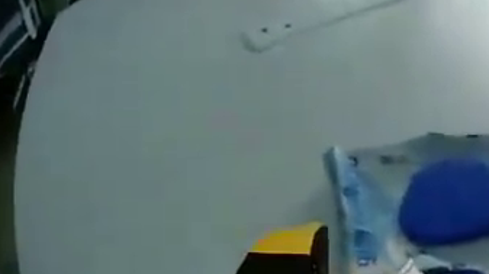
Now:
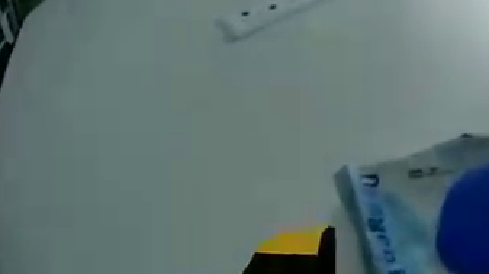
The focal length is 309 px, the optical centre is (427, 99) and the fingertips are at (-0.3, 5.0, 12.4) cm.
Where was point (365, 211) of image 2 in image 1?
[343, 181]
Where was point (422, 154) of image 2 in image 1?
[395, 146]
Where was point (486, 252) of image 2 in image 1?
[443, 229]
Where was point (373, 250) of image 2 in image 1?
[346, 211]
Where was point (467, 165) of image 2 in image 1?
[431, 158]
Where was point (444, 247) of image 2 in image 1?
[406, 220]
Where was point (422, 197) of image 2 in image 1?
[391, 179]
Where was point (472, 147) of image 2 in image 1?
[437, 143]
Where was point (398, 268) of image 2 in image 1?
[364, 229]
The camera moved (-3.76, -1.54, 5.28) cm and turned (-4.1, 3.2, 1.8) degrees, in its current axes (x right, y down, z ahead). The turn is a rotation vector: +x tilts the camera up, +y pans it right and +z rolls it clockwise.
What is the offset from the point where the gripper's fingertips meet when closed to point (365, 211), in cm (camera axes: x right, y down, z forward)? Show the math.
Match in image 1: (343, 181)
Lens distortion: small
Corrected for the turn = (343, 181) rotated by (4.1, -3.2, -1.8) degrees = (328, 162)
Parallax in y = 162 - 211 = -49 px
Pixels from centre = 162 - 99 = 63 px
Depth = (focal length * move down - pixels from centre * move ahead) / parallax = (309 * (-1.54) - 63 * 5.28) / (-49) = (-475.86 - 332.64) / (-49) = -808.5 / (-49) = 16.5 cm
Right of the camera ≈ -3.6 cm
Down from the camera ≈ 6.4 cm
From the fingertips = (right, down, depth) - fingertips = (-3.6, 6.4, 16.5) - (-0.3, 5.0, 12.4) = (-3.3, 1.4, 4.1) cm
Between the fingers? no
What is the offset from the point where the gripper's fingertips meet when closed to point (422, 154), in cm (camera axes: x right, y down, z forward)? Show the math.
Match in image 1: (395, 146)
Lens distortion: small
Corrected for the turn = (395, 146) rotated by (4.1, -3.2, -1.8) degrees = (379, 125)
Parallax in x = 379 - 422 = -43 px
Pixels from centre = 379 - 427 = -48 px
Depth = (focal length * move right - pixels from centre * move ahead) / parallax = (309 * (-3.76) - (-48) * 5.28) / (-43) = (-1161.84 - (-253.44)) / (-43) = -908.4 / (-43) = 21.1 cm
Right of the camera = (x - centre x) * depth / focal length = (422 - 427) * 21.1 / 309 = -0.3 cm
Down from the camera = (y - centre y) * depth / focal length = (154 - 99) * 21.1 / 309 = 3.8 cm
From the fingertips = (right, down, depth) - fingertips = (-0.3, 3.8, 21.1) - (-0.3, 5.0, 12.4) = (0.0, -1.2, 8.7) cm
Between the fingers? no
